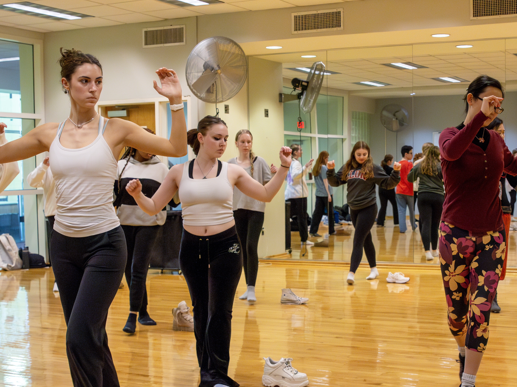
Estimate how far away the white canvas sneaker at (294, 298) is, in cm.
656.2
